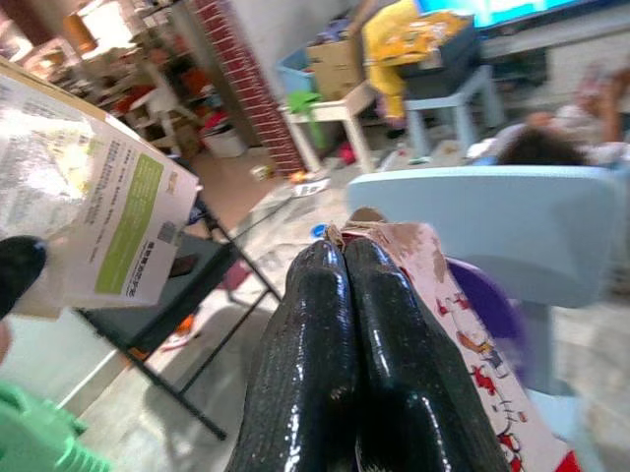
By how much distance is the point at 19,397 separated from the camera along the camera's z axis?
1.088m

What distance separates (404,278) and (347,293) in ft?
0.037

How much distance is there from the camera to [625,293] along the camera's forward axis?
945 mm

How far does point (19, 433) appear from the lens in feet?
3.143

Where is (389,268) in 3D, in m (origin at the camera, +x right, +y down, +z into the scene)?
(0.015, 0.007, 0.078)

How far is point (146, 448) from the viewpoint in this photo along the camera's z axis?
1.169 metres

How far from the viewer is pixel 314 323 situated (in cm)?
6.2

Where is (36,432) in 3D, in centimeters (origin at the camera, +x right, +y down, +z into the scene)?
(-68.9, 50.2, 99.7)

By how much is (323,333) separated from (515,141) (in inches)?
37.29

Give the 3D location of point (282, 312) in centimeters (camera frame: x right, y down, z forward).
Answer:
(-0.6, 1.4, 6.9)

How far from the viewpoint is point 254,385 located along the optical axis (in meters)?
0.061

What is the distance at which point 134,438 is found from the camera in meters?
1.216

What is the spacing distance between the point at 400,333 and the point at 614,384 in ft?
3.419

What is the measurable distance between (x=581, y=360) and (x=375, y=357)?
1.047 meters

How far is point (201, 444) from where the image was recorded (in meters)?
1.099

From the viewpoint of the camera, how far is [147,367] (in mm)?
983

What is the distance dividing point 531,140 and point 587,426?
1.992 ft

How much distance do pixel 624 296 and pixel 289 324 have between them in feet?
3.784
